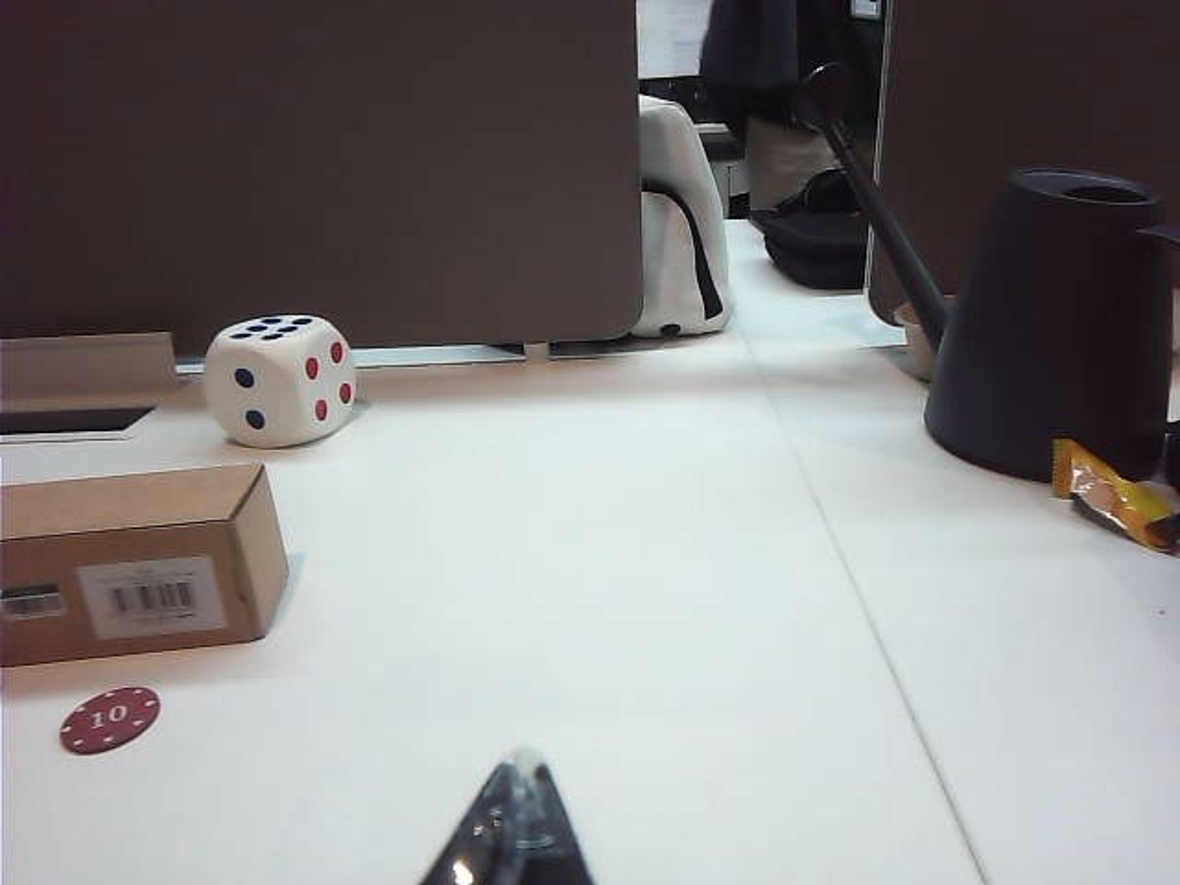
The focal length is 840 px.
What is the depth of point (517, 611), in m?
0.422
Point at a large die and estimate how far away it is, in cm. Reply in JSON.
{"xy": [279, 378], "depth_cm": 60.2}
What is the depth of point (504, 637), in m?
0.403
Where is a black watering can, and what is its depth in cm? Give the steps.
Position in the image: (1051, 323)
Edge pixels: (926, 408), (1021, 168)
Span in pixels = sqrt((1021 - 926)^2 + (408 - 168)^2) = 258 px
True span: about 16.4 cm
Depth = focal length * true span / span in pixels = 840 * 16.4 / 258 = 53.4 cm
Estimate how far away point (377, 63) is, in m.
0.676
